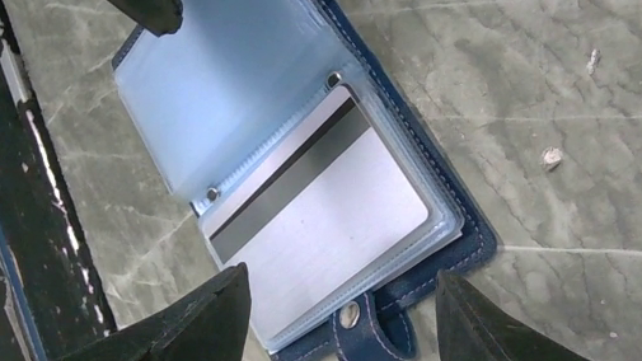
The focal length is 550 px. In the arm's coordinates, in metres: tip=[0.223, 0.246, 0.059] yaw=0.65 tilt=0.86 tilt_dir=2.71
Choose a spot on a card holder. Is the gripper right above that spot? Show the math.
Card holder: at (225, 80)
Spot straight below the gripper: (393, 256)
Offset right in the image ≈ -0.069 m
Offset up in the image ≈ 0.058 m
Image right, in the arm's axes = (cos(yaw), sin(yaw)) = (cos(0.65), sin(0.65)) = (0.796, 0.605)
Image up, in the arm's axes = (-sin(yaw), cos(yaw)) = (-0.605, 0.796)
Move = offset right × image right + offset up × image up = -0.069 × (0.796, 0.605) + 0.058 × (-0.605, 0.796) = (-0.090, 0.004) m
Goal = tip + move = (0.223, 0.246) + (-0.090, 0.004) = (0.133, 0.250) m
Distance to move = √((-0.090)² + 0.004²) = 0.090 m
Lined up (within 0.02 m)? 0.090 ≥ 0.02, so no
